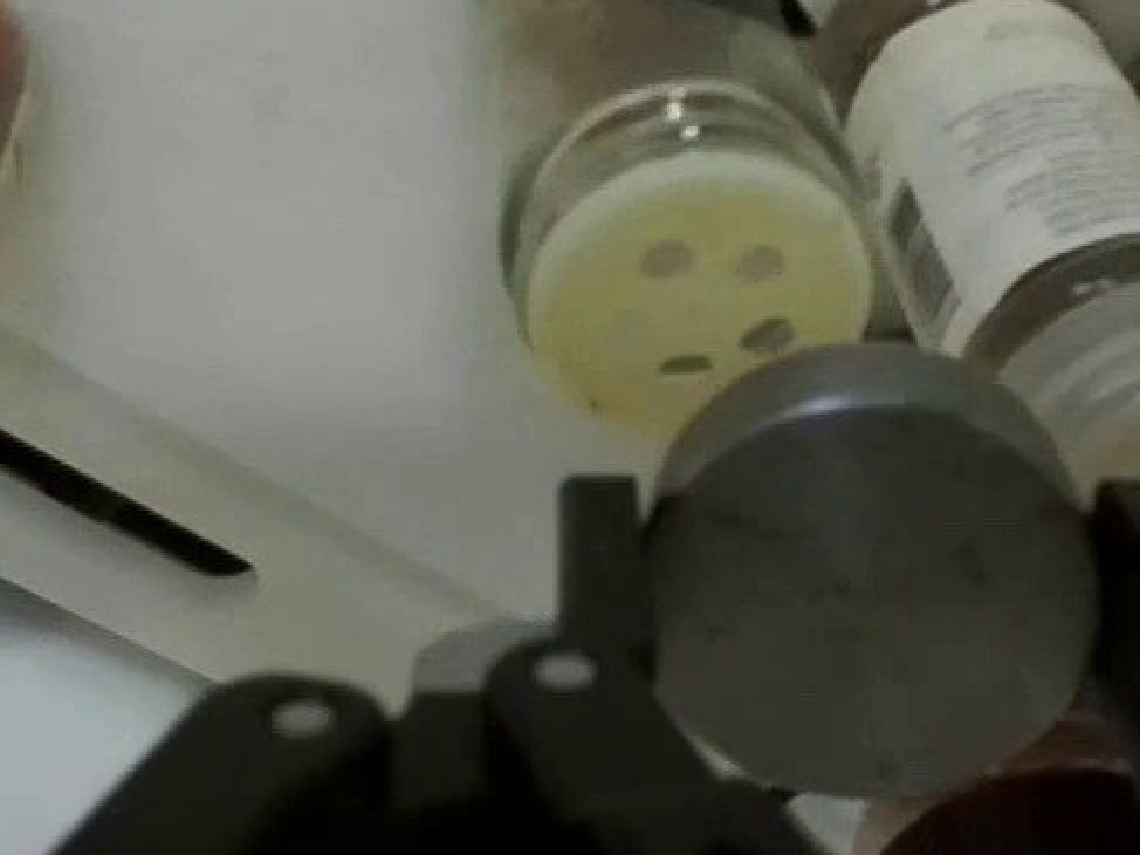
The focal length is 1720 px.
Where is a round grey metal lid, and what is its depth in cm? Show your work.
Pixel: (871, 558)
Endpoints: (858, 345), (888, 796)
Span in pixels = sqrt((888 - 858)^2 + (796 - 345)^2) = 452 px
Real span: about 4.4 cm
Distance from the camera = focal length * real span / span in pixels = 1720 * 4.4 / 452 = 16.7 cm
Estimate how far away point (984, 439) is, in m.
0.15
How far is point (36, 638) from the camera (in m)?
0.36
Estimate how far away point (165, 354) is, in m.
0.30
